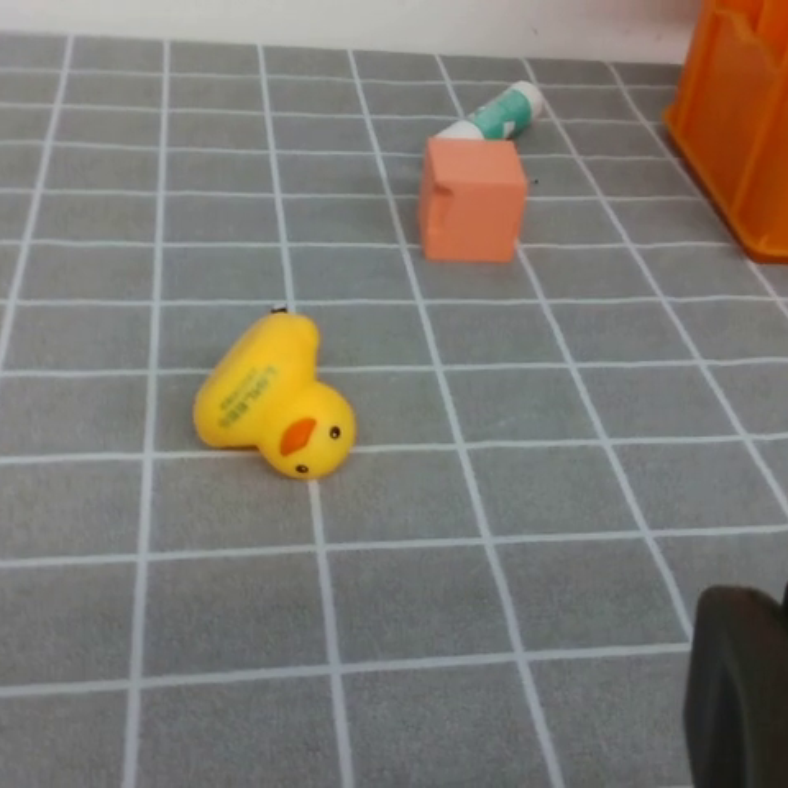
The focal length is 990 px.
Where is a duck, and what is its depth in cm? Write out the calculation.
Position in the image: (263, 401)
Opposite edges: (217, 366), (353, 417)
Span in pixels = sqrt((353 - 217)**2 + (417 - 366)**2) = 145 px
Real span ~ 4.4 cm
Depth = focal length * real span / span in pixels = 990 * 4.4 / 145 = 30.0 cm
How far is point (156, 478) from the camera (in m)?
0.30
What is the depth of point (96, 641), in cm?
25.7
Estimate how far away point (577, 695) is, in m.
0.26
